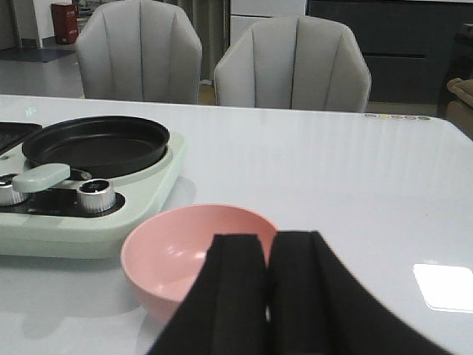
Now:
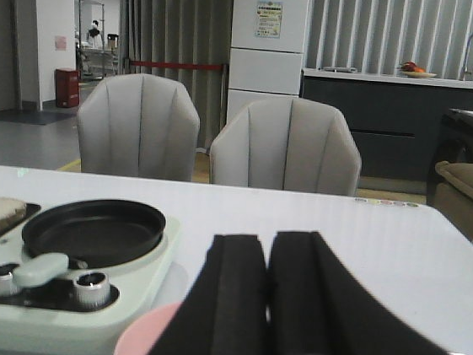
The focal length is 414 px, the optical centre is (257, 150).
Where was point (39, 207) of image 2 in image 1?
[39, 126]
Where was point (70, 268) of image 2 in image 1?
[73, 179]
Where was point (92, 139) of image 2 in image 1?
[93, 68]
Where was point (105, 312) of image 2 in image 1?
[111, 216]
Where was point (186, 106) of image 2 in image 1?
[187, 31]
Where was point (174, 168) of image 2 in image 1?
[179, 97]
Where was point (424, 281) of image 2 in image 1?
[435, 186]
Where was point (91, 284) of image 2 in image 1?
[96, 191]
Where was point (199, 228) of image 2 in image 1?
[205, 145]
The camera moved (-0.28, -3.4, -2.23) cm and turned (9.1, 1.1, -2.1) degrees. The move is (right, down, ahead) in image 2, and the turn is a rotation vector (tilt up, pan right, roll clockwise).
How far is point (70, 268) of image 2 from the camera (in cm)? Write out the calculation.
Match in image 1: (73, 179)
Lens distortion: small
Corrected for the turn = (73, 179) rotated by (-9.1, -1.1, 2.1) degrees = (57, 240)
Disparity in y = 240 - 268 = -28 px
Pixels from centre = 240 - 150 = 90 px
Depth = (focal length * move down - pixels from centre * move ahead) / disparity = (414 * (-3.4) - 90 * (-2.23)) / (-28) = (-1407.6 - (-200.7)) / (-28) = -1206.9 / (-28) = 43.1 cm
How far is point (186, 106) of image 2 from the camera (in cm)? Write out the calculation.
Match in image 1: (187, 31)
Lens distortion: small
Corrected for the turn = (187, 31) rotated by (-9.1, -1.1, 2.1) degrees = (184, 97)
Disparity in y = 97 - 106 = -9 px, too small to triangulate
Depth by eye ≈ 176.9 cm
